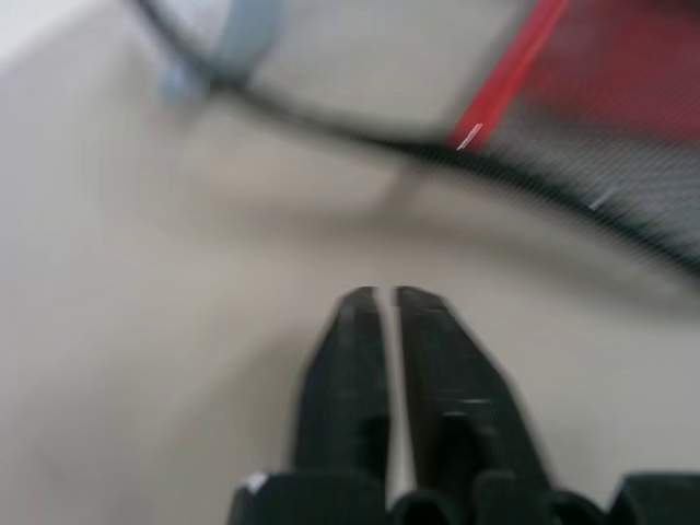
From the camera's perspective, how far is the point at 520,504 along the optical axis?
5.4 centimetres

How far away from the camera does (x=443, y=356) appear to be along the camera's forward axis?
7.2 centimetres

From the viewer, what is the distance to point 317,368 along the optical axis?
0.07 metres

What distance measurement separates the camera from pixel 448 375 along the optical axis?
0.227ft

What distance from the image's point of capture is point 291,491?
5.0 cm
